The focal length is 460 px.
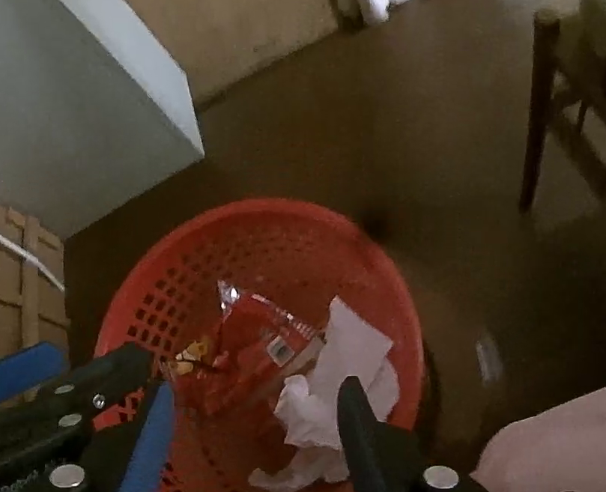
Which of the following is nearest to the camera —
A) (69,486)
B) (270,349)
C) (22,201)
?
(69,486)

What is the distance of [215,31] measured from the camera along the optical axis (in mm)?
1284

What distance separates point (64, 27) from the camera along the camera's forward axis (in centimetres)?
74.3

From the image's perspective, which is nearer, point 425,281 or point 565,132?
point 565,132

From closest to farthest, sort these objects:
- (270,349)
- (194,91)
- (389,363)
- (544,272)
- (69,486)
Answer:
(69,486) < (389,363) < (270,349) < (544,272) < (194,91)

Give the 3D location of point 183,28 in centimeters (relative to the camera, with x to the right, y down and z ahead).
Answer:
(-34.0, -65.4, 123.7)

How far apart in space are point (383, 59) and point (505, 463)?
120.1 centimetres

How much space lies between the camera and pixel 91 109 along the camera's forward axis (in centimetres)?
92.9

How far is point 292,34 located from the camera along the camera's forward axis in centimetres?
138.3

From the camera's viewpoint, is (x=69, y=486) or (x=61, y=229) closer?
(x=69, y=486)

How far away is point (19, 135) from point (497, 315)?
1.066 m

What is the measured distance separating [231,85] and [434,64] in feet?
2.059

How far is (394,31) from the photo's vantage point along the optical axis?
1.277m

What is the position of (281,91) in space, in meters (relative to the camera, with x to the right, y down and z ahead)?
(-0.056, -0.441, 1.268)

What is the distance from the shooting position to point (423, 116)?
1.055 meters

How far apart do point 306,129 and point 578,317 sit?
0.779 m

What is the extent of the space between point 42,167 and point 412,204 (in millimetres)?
867

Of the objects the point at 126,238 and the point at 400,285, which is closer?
the point at 400,285

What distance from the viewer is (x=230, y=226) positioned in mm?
310

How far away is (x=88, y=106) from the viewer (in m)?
0.919

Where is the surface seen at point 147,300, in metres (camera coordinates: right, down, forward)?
(-0.111, 0.039, 0.314)

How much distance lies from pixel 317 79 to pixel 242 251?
41.27 inches

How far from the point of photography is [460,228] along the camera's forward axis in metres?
0.875
